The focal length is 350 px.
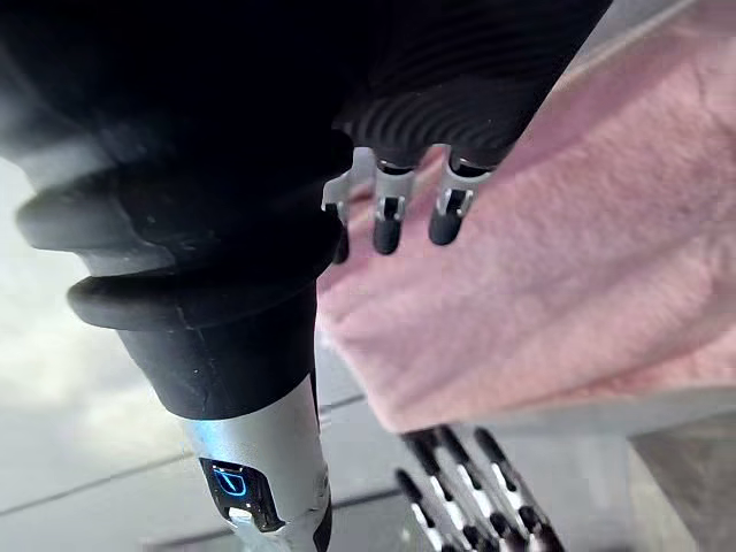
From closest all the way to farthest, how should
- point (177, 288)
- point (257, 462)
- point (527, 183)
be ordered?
1. point (177, 288)
2. point (257, 462)
3. point (527, 183)

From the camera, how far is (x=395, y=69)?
0.220 feet

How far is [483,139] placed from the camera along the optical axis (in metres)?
0.102

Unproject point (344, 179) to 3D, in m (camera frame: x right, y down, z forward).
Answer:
(-0.006, -0.048, 0.153)

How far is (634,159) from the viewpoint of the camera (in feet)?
0.863

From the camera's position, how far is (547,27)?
2.49 inches

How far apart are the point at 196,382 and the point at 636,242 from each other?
0.347m

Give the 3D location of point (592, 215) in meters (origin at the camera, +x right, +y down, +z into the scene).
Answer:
(0.187, -0.060, 0.279)

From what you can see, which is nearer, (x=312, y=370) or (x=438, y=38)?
(x=438, y=38)

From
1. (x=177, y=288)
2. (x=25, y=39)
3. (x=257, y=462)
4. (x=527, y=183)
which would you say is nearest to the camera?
(x=25, y=39)

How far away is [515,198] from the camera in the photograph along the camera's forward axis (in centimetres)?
27.0

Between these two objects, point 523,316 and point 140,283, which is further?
point 523,316

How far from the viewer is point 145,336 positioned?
0.202ft

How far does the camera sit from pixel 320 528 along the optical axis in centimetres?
10.1

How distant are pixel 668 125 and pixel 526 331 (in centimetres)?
19.0

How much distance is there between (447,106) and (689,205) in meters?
0.310

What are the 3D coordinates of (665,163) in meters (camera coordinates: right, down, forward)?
(0.232, -0.096, 0.262)

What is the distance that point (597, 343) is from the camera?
331 mm

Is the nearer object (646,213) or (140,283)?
(140,283)

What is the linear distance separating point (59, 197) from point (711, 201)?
39.6 centimetres

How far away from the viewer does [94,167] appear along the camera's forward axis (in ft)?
0.146

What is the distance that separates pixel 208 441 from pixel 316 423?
0.087 feet

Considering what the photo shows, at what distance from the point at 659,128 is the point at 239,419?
0.335m
